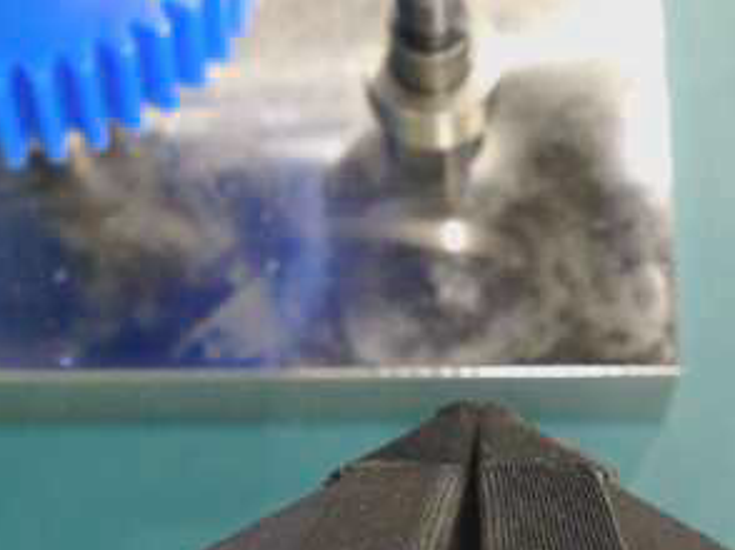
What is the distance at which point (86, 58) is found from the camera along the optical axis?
241mm

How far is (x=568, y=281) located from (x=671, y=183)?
0.029 m

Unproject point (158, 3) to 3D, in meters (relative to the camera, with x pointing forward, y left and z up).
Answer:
(0.245, 0.031, 0.040)

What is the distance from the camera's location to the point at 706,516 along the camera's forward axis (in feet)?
0.970

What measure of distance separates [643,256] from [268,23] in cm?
8.9

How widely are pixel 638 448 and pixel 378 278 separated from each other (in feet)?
0.197

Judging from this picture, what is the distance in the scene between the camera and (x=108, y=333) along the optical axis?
0.296 metres

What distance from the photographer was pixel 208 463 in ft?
1.007

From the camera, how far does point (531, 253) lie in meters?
0.298

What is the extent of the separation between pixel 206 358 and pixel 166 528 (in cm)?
3.5

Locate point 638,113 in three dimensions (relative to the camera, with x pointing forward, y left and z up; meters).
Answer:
(0.309, -0.053, 0.032)

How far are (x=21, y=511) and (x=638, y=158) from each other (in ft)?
0.444

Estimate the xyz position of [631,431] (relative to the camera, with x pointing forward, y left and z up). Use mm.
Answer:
(304, -51, -30)

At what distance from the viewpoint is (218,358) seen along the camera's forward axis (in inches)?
11.53

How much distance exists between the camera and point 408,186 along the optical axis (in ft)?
1.005

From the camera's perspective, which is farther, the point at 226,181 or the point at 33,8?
the point at 226,181

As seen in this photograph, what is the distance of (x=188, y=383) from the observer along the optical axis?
295 millimetres

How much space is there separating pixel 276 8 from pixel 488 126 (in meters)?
0.051

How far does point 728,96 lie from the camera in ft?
1.103

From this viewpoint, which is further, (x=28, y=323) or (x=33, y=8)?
(x=28, y=323)

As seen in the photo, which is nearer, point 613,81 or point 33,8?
point 33,8
